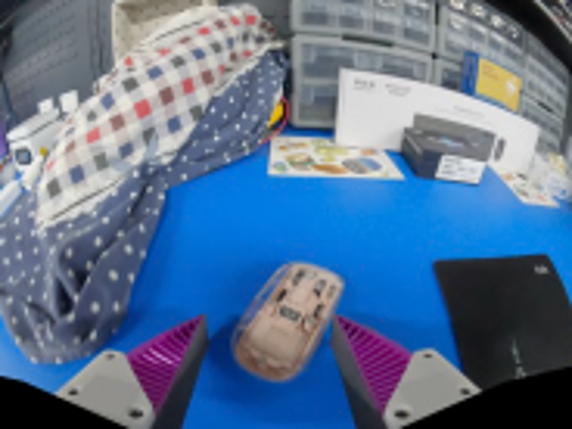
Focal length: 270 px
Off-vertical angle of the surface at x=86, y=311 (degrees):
27 deg
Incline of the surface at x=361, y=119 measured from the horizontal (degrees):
89 deg
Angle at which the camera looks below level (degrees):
37 deg
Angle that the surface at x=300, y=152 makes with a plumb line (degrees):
87 deg
